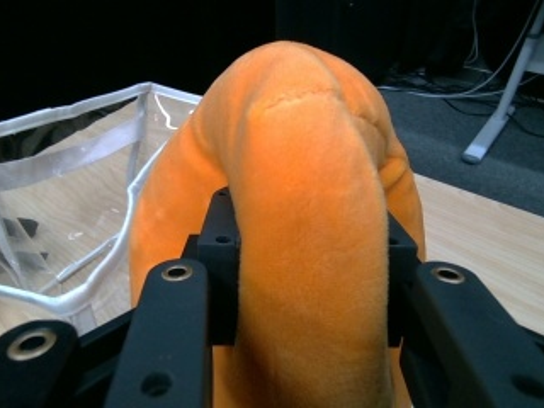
pixel (466, 60) camera range:
183.0 cm
pixel (272, 118)/pixel (412, 68) farther from lens:
pixel (412, 68)
farther-by pixel (148, 50) vs pixel (351, 221):
136.9 cm
pixel (480, 369) camera range:
5.0 cm
lens-to-pixel (157, 305) distance:
6.3 cm
